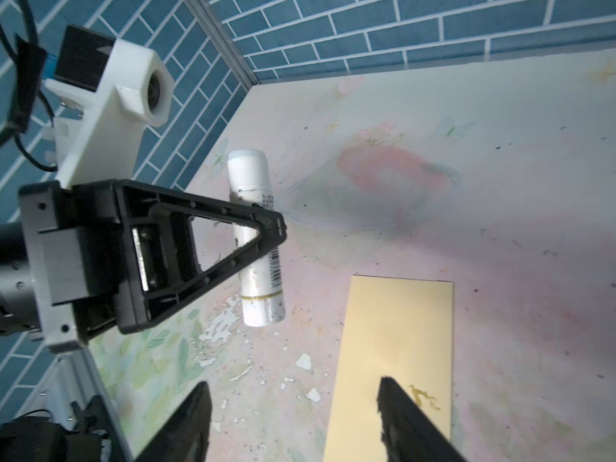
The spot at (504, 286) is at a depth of 26.8 cm.
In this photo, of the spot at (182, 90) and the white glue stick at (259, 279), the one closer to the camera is the white glue stick at (259, 279).
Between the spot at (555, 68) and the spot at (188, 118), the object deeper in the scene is the spot at (188, 118).
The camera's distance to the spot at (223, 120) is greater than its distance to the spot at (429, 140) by 35.8 cm.
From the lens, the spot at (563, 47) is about 37.5 cm away.
